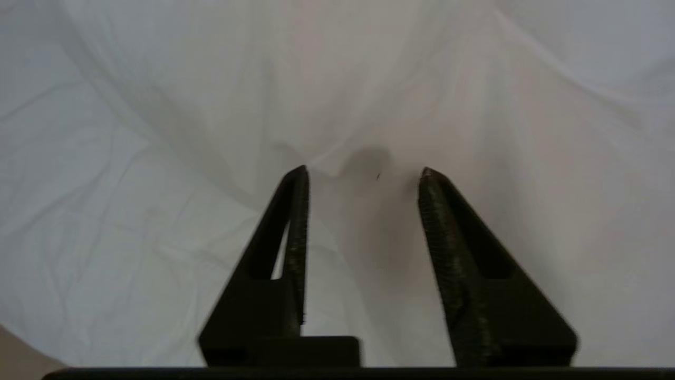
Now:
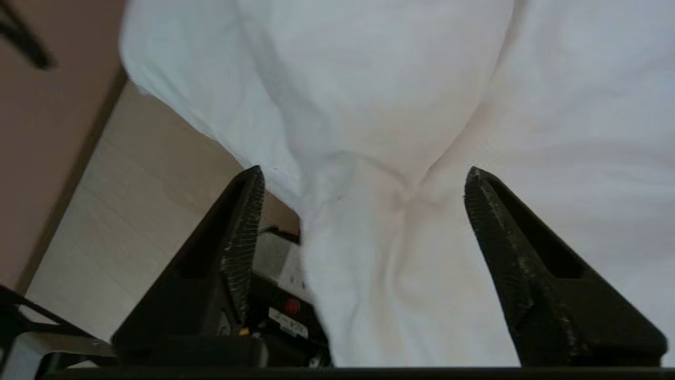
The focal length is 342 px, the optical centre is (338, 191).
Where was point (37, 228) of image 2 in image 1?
out of view
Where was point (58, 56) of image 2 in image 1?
out of view
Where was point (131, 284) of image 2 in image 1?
out of view
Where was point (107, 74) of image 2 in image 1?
out of view
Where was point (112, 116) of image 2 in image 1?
out of view
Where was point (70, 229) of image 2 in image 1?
out of view
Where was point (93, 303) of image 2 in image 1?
out of view
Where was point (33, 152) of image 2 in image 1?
out of view
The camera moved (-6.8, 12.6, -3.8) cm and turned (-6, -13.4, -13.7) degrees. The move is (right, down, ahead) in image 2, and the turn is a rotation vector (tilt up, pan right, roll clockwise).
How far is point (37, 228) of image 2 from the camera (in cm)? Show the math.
Match in image 1: out of view, so can't triangulate
Estimated depth ≈ 139.2 cm
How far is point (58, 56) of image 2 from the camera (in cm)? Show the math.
Match in image 1: out of view, so can't triangulate
Estimated depth ≈ 101.7 cm
